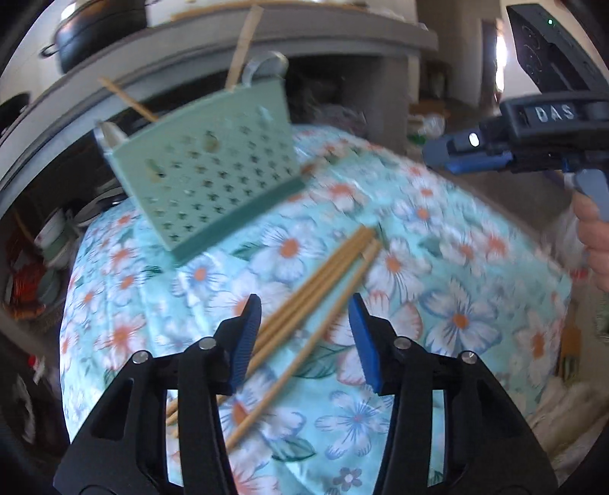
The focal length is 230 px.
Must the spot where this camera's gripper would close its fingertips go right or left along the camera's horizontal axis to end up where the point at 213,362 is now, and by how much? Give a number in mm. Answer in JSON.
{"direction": "left", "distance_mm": 31}

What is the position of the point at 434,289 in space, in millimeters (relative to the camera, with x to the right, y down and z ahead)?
(99, 37, 158)

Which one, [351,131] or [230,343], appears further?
[351,131]

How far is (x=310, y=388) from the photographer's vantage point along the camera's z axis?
127 millimetres

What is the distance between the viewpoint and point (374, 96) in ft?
1.859

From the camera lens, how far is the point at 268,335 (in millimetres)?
152

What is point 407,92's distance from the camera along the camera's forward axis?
56.9 cm

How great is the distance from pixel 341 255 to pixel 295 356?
9.1 cm

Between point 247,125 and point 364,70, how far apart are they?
55.3 cm

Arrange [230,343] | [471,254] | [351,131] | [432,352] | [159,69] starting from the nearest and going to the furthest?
[230,343] → [432,352] → [471,254] → [159,69] → [351,131]

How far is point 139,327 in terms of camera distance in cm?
16.4

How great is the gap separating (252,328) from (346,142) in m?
0.368

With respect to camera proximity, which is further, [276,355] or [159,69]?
[159,69]

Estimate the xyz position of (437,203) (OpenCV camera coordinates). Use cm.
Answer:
(15.8, -4.7, 24.6)

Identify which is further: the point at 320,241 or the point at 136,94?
the point at 136,94

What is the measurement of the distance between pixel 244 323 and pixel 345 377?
0.083 m

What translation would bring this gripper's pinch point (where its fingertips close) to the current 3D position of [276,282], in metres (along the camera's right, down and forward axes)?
(-0.023, -0.003, 0.052)

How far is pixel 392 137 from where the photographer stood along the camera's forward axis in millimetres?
661

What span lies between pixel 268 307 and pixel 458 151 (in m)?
0.167

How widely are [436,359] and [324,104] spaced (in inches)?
29.24

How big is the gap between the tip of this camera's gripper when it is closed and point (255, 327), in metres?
0.039

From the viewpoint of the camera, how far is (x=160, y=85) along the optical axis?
0.266 m

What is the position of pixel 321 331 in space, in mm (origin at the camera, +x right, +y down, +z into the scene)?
(11, 62, 154)

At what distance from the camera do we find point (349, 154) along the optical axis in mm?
337

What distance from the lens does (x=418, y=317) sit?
145mm

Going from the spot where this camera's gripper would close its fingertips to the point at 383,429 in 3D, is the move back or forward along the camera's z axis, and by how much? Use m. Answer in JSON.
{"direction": "back", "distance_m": 0.033}

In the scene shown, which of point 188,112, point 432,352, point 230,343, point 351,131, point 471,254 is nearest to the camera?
point 230,343
